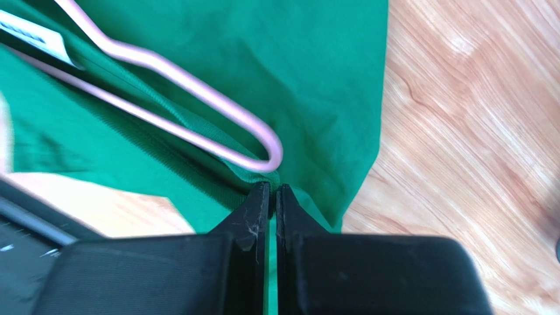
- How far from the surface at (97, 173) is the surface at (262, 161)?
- 133 millimetres
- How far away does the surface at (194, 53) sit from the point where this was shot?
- 192 millimetres
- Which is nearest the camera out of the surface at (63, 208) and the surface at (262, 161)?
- the surface at (262, 161)
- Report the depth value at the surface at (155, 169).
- 212 millimetres
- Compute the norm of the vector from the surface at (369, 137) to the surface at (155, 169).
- 163 millimetres
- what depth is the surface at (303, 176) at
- 217 millimetres
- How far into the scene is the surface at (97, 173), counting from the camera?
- 219 millimetres
